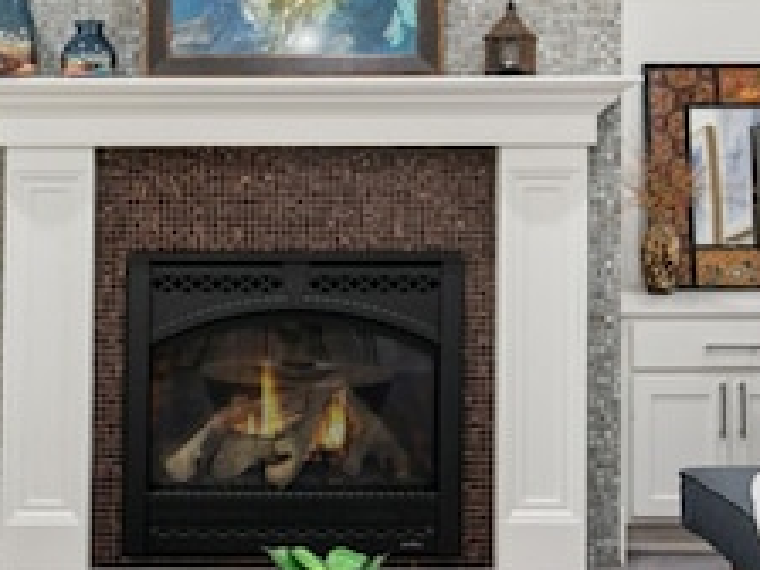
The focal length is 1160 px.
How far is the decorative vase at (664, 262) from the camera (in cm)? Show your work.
Edges: (657, 219), (657, 295)
Actual size ≈ 25.3 cm
Size in pixels = 295 - 219 = 76 px
Distance = focal length * actual size / size in pixels = 1160 * 25.3 / 76 = 386.2 cm
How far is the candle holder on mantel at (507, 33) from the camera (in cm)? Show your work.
Edges: (512, 0), (512, 75)
Actual size ≈ 21.5 cm
Size in pixels = 75 - 0 = 75 px
Distance = focal length * actual size / size in pixels = 1160 * 21.5 / 75 = 332.5 cm
